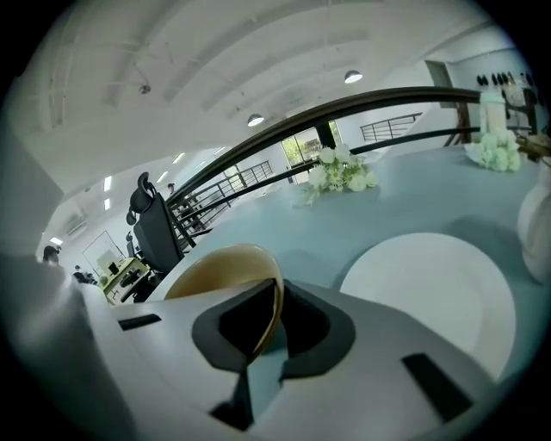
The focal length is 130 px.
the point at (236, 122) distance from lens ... 438.1 centimeters
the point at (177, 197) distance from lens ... 86.9 centimeters
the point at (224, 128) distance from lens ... 407.2 centimeters
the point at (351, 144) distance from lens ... 523.4 centimeters
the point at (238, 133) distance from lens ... 475.4 centimeters
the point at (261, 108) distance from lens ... 414.8 centimeters
